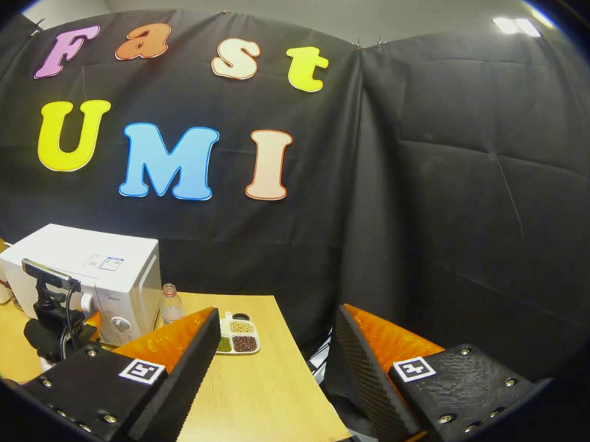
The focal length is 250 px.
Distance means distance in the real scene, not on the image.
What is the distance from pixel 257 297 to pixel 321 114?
2.802ft

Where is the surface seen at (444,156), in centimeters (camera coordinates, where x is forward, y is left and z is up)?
(59.2, -45.5, 21.4)

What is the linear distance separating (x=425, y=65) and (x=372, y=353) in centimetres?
96.1

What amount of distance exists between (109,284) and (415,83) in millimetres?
1109

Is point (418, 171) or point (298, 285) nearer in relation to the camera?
point (418, 171)

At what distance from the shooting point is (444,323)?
0.556 m

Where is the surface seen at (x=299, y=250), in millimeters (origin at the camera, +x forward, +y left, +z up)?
(989, -20, -138)

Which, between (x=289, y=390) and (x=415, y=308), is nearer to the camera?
(x=289, y=390)

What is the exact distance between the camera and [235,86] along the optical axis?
2.438 ft

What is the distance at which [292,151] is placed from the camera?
88.9 cm

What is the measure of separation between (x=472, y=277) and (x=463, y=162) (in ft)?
1.196

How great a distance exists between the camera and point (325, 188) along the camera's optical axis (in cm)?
96.0

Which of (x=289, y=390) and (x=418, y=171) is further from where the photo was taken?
(x=418, y=171)

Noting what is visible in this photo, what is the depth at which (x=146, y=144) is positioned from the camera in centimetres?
67.5

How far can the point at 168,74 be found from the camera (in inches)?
24.51

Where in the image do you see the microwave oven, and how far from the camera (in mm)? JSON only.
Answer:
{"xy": [97, 270], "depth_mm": 374}

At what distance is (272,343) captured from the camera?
1.935ft

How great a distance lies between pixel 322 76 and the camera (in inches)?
33.68
